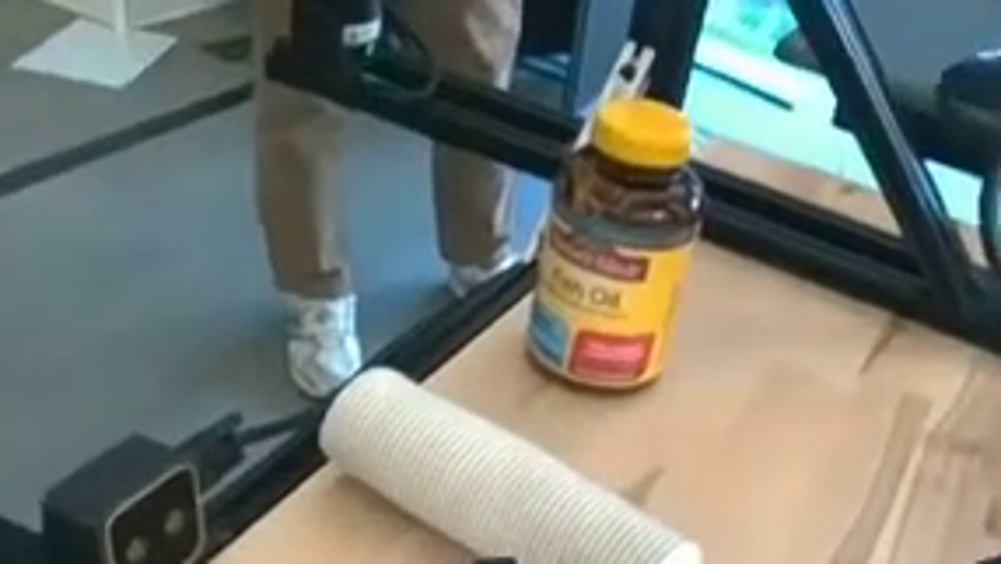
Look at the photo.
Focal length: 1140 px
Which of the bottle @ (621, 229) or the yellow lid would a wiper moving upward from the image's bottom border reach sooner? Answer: The bottle
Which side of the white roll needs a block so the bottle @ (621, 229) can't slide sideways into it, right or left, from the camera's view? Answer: Right
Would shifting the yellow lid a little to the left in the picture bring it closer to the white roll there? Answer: Yes
